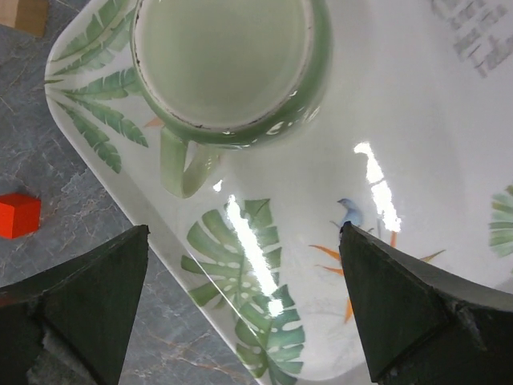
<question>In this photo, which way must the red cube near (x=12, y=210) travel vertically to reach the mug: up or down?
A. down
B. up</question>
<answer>B.</answer>
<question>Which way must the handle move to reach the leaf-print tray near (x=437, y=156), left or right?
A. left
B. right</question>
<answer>B.</answer>
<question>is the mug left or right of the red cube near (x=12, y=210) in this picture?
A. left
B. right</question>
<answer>B.</answer>
